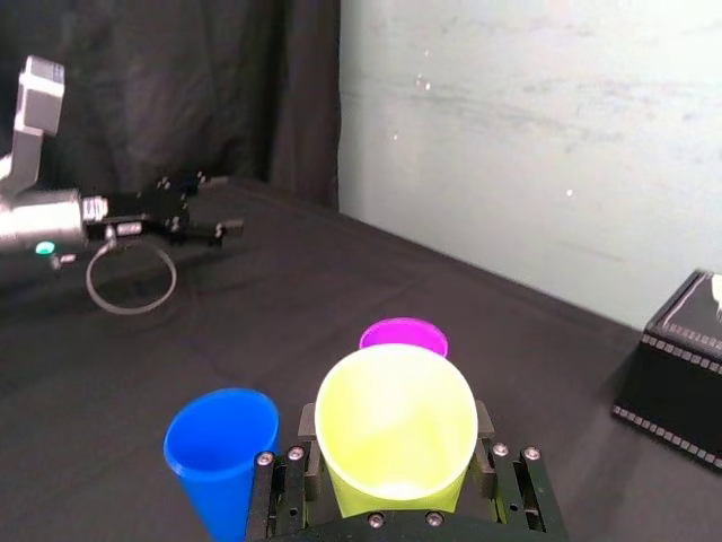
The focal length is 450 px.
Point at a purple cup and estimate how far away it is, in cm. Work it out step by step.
Pixel: (414, 332)
Endpoints: (365, 331), (445, 338)
Apparent span = sqrt((445 - 365)^2 + (338 - 331)^2) = 80 px
True span: about 6.1 cm
Depth = focal length * true span / apparent span = 450 * 6.1 / 80 = 34.3 cm
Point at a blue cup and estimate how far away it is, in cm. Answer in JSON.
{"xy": [217, 437], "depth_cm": 28.8}
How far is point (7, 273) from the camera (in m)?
0.58
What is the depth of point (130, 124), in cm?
80.1
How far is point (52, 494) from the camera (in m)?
0.31
